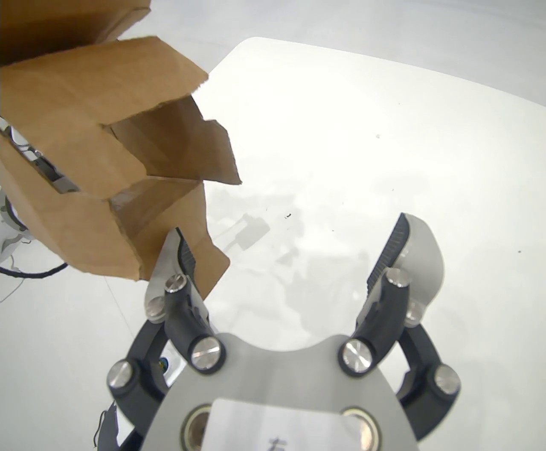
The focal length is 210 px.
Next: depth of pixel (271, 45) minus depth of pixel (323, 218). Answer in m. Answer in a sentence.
Seen from the camera, pixel (271, 45) lies further off than pixel (323, 218) by about 0.22 m.
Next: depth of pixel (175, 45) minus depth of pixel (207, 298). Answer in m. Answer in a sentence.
Seen from the camera, pixel (175, 45) lies further off than pixel (207, 298) by about 1.99 m.
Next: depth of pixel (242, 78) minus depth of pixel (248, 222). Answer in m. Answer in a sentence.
Seen from the camera, pixel (242, 78) lies further off than pixel (248, 222) by about 0.16 m.
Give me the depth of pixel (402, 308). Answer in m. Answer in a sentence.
From the viewpoint of this photo, pixel (402, 308) is 0.07 m away.
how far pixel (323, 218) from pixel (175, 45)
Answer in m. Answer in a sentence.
The real-world distance between pixel (323, 218) and pixel (175, 45) is approximately 3.14 m.
